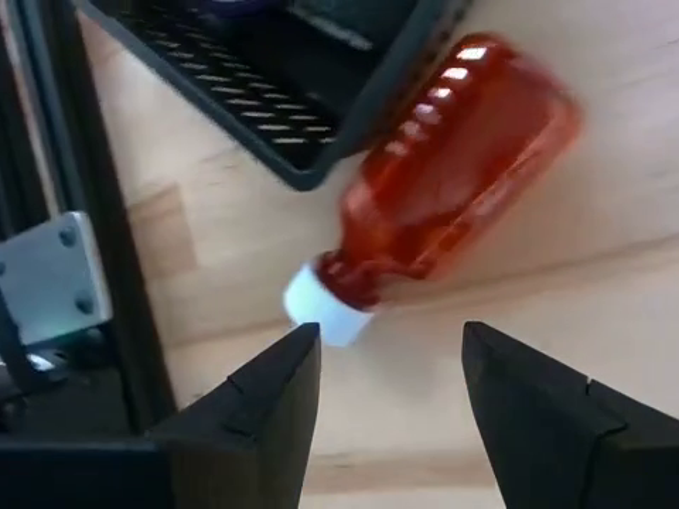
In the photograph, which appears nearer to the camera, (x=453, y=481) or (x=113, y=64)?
(x=453, y=481)

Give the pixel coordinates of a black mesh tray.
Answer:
(277, 98)

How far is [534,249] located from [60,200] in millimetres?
201

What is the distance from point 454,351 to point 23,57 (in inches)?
9.02

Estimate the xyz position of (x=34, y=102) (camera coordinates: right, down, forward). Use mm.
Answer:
(-139, -69, 211)

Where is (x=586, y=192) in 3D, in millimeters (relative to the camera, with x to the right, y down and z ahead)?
(78, -19, 141)

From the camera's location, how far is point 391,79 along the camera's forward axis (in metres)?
0.109

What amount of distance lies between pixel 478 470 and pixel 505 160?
11.0cm

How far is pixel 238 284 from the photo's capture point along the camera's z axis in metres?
0.198

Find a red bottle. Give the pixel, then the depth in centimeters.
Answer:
(453,156), 13.8 centimeters

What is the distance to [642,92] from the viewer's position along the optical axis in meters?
0.133

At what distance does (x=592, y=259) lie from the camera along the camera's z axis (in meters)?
0.142

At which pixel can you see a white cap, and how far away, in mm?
(326, 306), 157 mm

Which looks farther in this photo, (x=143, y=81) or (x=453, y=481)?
(x=143, y=81)

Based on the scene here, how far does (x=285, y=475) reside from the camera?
7.4 cm

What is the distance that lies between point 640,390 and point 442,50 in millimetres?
127

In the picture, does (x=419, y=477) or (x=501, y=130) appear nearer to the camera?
(x=501, y=130)

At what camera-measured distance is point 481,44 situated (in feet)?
0.439

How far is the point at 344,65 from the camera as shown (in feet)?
0.545

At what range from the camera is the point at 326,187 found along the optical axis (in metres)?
0.177
